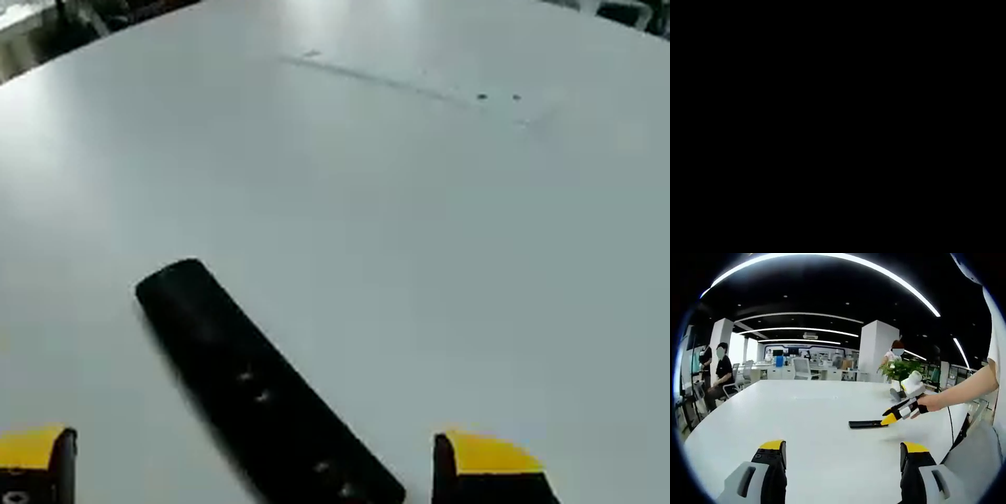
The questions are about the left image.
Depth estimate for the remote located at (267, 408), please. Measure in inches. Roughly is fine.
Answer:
6 in, roughly.
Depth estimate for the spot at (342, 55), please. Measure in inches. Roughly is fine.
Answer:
18 in, roughly.
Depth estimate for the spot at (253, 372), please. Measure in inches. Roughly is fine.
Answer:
6 in, roughly.
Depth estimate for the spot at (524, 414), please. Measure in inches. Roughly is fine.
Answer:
6 in, roughly.
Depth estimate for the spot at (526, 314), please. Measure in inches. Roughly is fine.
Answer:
8 in, roughly.
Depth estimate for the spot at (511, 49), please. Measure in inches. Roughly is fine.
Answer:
18 in, roughly.
